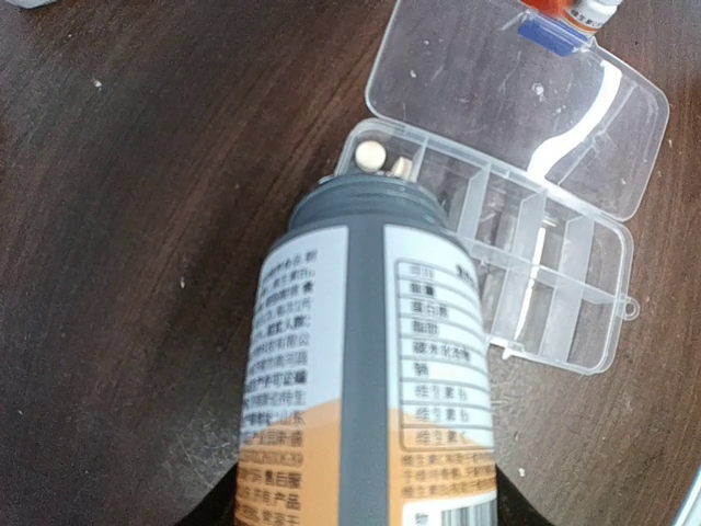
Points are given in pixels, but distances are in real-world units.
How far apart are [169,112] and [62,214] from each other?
0.218ft

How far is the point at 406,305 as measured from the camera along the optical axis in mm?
60

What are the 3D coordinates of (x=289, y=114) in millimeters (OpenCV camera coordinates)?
(-29, -65, 140)

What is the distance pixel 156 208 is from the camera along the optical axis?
0.430ft

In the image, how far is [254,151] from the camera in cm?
13.7

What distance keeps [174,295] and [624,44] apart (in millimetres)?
293

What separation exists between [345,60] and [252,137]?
0.177 ft

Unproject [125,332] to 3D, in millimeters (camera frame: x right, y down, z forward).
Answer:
(-93, 23, 126)

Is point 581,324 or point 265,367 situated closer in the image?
point 265,367

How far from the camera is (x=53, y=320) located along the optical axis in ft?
0.400

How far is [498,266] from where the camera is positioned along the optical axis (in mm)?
142

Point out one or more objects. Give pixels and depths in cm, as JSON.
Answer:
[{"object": "pill box lid", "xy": [515, 104], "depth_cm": 15.0}]

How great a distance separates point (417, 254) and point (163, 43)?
16.7 cm

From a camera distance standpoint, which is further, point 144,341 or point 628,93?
point 628,93

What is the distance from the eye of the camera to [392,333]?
2.27 inches

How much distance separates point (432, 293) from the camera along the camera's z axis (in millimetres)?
63

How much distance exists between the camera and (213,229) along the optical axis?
0.133 meters

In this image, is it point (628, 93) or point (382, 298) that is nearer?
point (382, 298)
